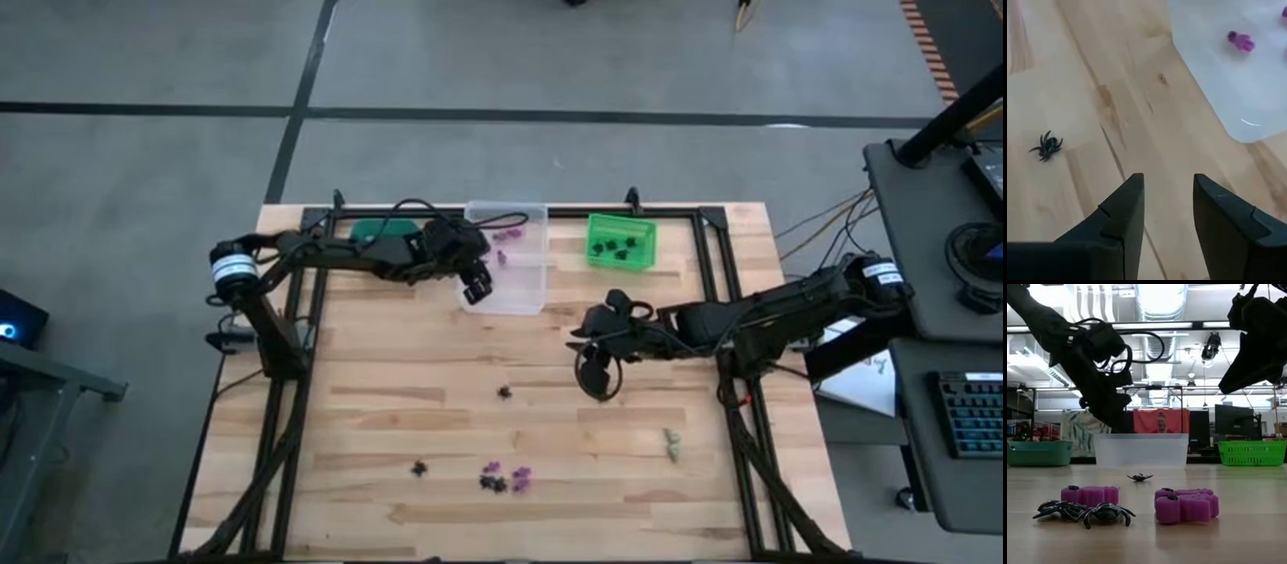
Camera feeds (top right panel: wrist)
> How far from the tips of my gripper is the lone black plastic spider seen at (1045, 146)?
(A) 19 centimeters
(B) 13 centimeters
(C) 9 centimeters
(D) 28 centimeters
A
